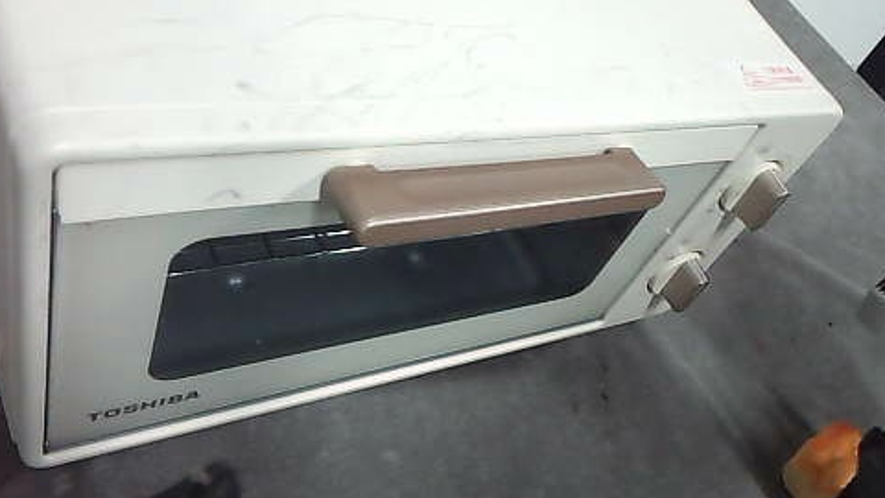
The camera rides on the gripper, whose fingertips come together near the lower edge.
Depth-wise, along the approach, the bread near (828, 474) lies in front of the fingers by 326 mm.
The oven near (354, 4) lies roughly 227 mm from the fingertips.
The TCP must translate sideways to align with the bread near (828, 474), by 166 mm to the right.
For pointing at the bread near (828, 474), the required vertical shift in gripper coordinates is down.
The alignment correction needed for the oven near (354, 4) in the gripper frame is 70 mm to the left and 58 mm up.
